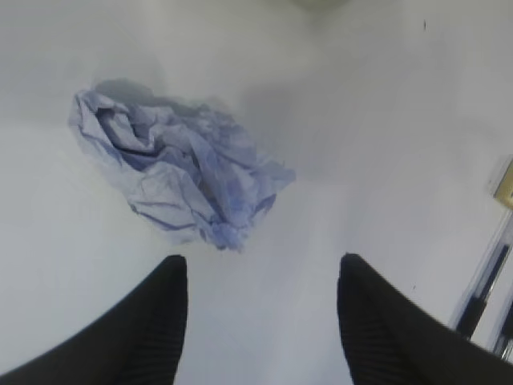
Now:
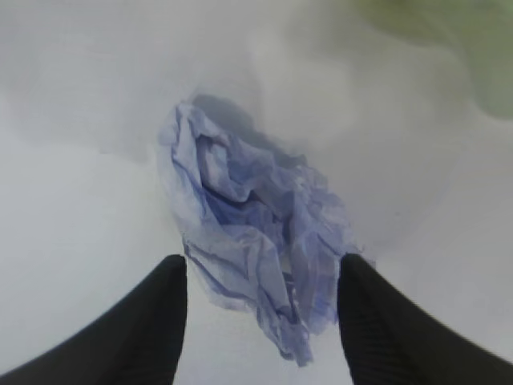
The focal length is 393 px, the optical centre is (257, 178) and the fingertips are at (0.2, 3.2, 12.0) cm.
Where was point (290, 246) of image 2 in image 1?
[200, 169]
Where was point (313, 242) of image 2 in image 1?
[212, 158]
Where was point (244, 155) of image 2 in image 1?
[147, 116]
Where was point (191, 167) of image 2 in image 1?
[100, 135]
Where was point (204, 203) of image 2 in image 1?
[120, 158]
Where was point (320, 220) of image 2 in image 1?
[230, 147]
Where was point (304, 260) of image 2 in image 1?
[211, 174]
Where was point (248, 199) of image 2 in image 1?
[155, 146]
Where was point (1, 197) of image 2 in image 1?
out of view
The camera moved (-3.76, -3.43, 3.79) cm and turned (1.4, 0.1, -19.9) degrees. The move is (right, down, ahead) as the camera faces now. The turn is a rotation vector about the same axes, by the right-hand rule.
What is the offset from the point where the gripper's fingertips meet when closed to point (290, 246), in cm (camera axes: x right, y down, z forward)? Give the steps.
Same point in image 1: (200, 169)
Lens distortion: small
With the camera's turn undone = (200, 169) rotated by (-1.4, -0.1, 19.9) degrees = (204, 159)
Disparity in y = 159 - 246 = -87 px
Pixels from centre = 159 - 178 = -19 px
Depth = (focal length · move down - pixels from centre · move ahead) / disparity = (393 · (-3.43) - (-19) · 3.79) / (-87) = (-1347.99 - (-72.01)) / (-87) = -1275.98 / (-87) = 14.7 cm
Right of the camera = (x - centre x) · depth / focal length = (290 - 257) · 14.7 / 393 = 1.2 cm
Down from the camera = (y - centre y) · depth / focal length = (246 - 178) · 14.7 / 393 = 2.5 cm
From the fingertips = (right, down, depth) - fingertips = (1.2, 2.5, 14.7) - (0.2, 3.2, 12.0) = (1.0, -0.7, 2.7) cm
Between the fingers? no
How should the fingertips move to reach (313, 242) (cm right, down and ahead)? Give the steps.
Same point in image 1: (212, 158)
Lens distortion: small
With the camera's turn undone = (212, 158) rotated by (-1.4, -0.1, 19.9) degrees = (219, 153)
Disparity in x = 219 - 313 = -94 px
Pixels from centre = 219 - 257 = -38 px
Depth = (focal length · move right - pixels from centre · move ahead) / disparity = (393 · (-3.76) - (-38) · 3.79) / (-94) = (-1477.68 - (-144.02)) / (-94) = -1333.66 / (-94) = 14.2 cm
Right of the camera = (x - centre x) · depth / focal length = (313 - 257) · 14.2 / 393 = 2.0 cm
Down from the camera = (y - centre y) · depth / focal length = (242 - 178) · 14.2 / 393 = 2.3 cm
From the fingertips = (right, down, depth) - fingertips = (2.0, 2.3, 14.2) - (0.2, 3.2, 12.0) = (1.8, -0.9, 2.2) cm
Between the fingers? no
